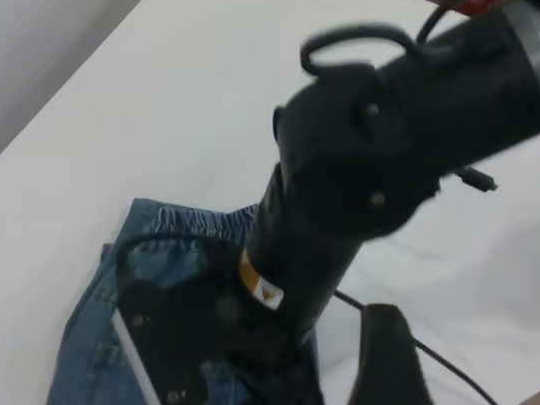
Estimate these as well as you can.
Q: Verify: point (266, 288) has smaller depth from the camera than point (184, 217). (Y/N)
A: Y
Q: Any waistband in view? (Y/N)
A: Y
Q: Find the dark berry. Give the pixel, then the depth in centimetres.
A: can't see any dark berry
